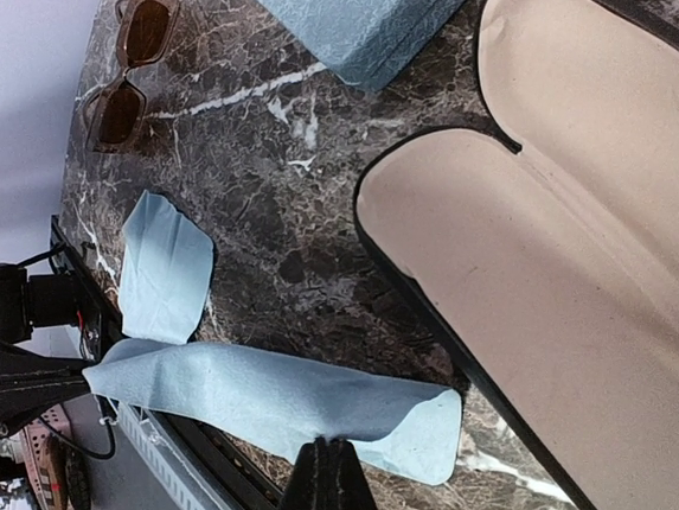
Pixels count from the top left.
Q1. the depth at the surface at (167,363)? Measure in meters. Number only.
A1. 0.121

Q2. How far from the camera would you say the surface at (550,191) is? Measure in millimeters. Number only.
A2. 111

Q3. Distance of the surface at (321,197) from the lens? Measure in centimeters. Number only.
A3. 18.4

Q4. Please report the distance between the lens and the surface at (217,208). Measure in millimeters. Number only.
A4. 235

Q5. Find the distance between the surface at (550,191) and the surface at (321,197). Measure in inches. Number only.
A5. 4.0

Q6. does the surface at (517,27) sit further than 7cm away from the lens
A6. yes

